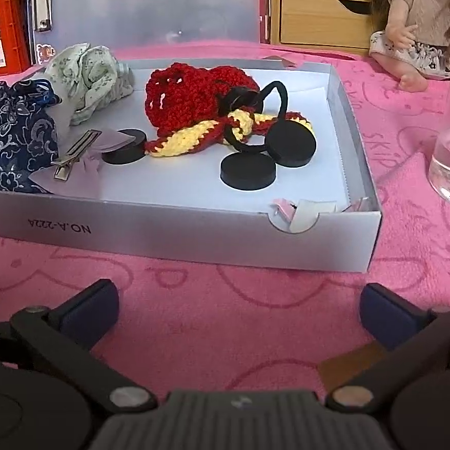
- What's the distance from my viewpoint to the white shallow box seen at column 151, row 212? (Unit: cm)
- Roughly 15.8 cm from the viewpoint.
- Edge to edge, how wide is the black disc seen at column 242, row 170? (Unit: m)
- Best guess: 0.032 m.
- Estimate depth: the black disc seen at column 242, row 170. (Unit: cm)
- 22.4 cm, roughly.
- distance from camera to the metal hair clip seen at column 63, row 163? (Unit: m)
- Looks like 0.221 m.
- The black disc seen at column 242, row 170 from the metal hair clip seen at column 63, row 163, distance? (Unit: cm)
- It comes to 11.3 cm.
